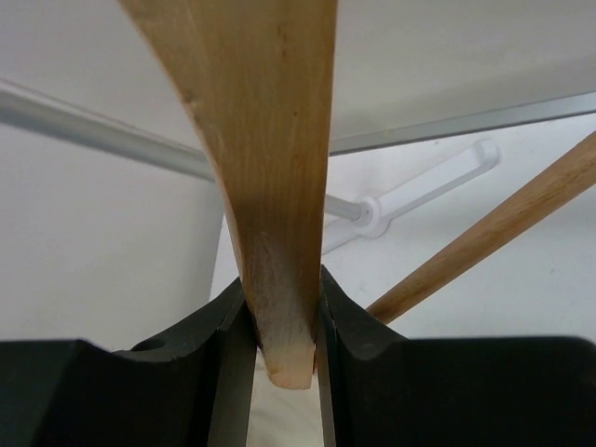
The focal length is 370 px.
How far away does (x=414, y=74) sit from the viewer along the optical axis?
1.304 feet

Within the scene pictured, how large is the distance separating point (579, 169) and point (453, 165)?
377mm

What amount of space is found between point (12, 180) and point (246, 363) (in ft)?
2.38

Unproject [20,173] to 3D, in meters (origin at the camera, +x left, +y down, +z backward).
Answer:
(0.493, -0.093, -0.641)

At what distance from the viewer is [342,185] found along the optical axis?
0.60 meters

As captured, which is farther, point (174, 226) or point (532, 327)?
point (174, 226)

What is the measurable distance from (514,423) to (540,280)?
1.367 feet

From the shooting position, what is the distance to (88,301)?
0.72m

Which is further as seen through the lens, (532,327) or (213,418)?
(532,327)

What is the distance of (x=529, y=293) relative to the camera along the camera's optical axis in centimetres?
37.8

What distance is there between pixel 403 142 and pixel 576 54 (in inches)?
9.14

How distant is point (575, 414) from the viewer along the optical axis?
0.03m

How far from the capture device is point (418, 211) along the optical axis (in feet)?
1.61

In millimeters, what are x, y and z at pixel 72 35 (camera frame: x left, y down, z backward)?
(274, -229, -437)

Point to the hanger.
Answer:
(271,140)

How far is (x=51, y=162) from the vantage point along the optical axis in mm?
673

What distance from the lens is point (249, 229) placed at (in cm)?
8.3

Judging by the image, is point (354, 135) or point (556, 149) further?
point (354, 135)
